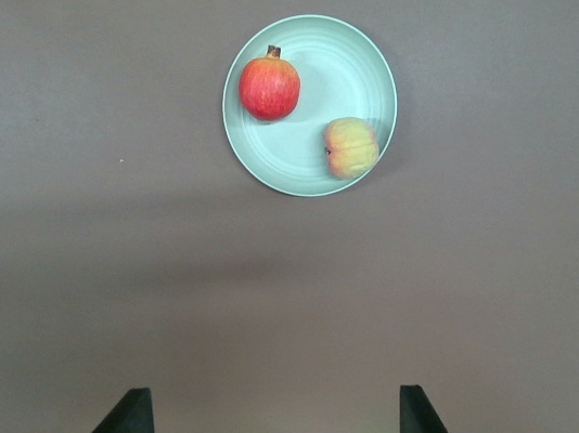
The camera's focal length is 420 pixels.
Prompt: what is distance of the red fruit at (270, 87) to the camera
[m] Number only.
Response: 0.465

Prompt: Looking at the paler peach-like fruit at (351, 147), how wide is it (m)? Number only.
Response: 0.062

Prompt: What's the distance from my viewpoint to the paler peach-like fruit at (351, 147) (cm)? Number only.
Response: 50.8

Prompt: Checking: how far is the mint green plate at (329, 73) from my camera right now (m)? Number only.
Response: 0.539

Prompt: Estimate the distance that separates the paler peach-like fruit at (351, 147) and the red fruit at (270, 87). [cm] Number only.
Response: 12.0

